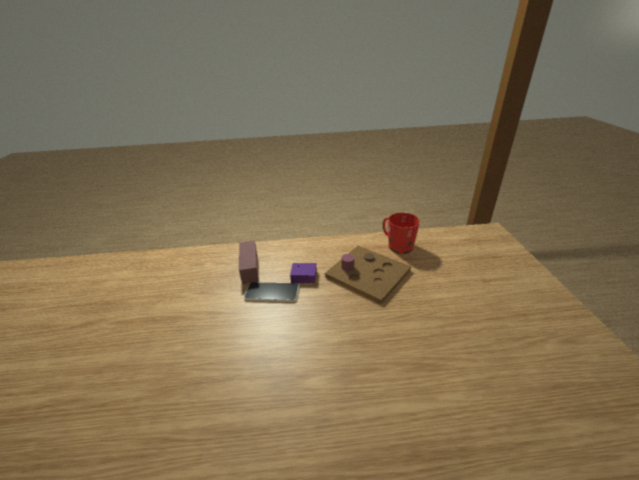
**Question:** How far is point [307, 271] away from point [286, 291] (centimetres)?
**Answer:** 8.4

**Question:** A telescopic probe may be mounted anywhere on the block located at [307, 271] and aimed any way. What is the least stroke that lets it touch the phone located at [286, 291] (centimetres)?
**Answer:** 0.9

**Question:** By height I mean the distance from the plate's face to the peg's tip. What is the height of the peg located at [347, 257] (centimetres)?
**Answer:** 3.6

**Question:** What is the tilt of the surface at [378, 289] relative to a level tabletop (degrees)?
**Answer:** 0

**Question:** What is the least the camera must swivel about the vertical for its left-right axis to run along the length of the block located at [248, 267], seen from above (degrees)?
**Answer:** 79

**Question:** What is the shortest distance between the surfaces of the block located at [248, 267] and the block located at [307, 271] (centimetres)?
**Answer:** 9.2

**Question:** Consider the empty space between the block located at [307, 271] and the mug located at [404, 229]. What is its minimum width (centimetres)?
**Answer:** 24.6

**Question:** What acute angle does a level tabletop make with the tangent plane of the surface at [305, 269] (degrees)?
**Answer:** 0

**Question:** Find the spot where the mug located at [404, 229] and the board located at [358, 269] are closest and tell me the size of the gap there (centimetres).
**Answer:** 5.0

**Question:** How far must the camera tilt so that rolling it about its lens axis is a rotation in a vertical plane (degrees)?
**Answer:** 34

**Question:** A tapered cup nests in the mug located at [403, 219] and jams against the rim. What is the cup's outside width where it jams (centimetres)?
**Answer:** 9.0

